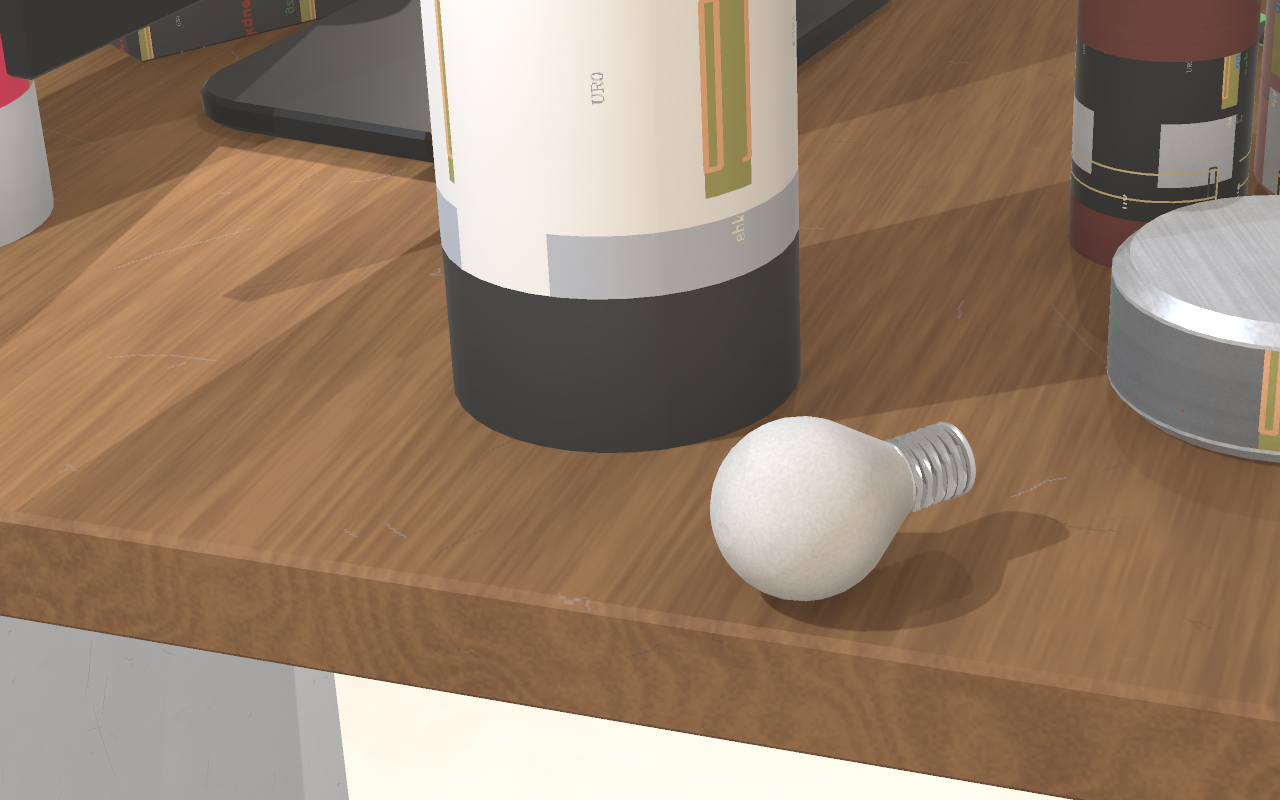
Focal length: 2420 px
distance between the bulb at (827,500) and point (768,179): 4.1in
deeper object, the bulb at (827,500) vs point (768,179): Point (768,179)
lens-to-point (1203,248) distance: 22.8in
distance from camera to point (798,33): 32.1in
